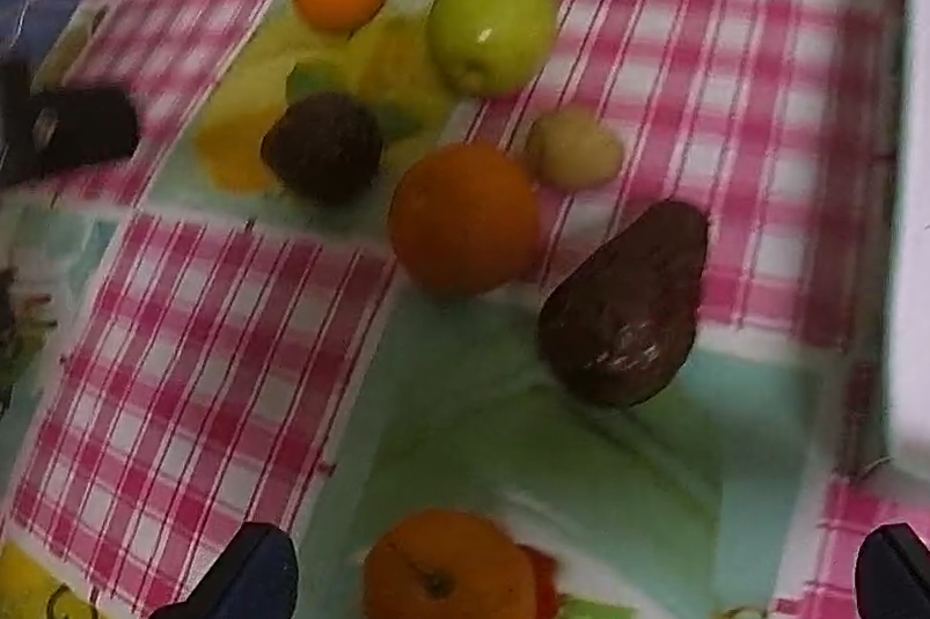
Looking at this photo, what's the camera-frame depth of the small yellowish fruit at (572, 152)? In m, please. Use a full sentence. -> The z-distance from the camera to the small yellowish fruit at (572, 152) is 0.17 metres.
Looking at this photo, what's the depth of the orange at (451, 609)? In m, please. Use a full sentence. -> The z-distance from the camera to the orange at (451, 609) is 0.12 metres.
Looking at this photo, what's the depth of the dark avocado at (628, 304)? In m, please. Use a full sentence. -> The z-distance from the camera to the dark avocado at (628, 304) is 0.14 metres.
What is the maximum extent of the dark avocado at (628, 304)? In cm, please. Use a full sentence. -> From one end to the other, the dark avocado at (628, 304) is roughly 5 centimetres.
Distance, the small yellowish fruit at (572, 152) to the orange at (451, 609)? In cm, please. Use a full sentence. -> The Euclidean distance from the small yellowish fruit at (572, 152) to the orange at (451, 609) measures 11 centimetres.
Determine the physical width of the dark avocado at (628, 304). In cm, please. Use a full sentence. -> The breadth of the dark avocado at (628, 304) is about 3 centimetres.
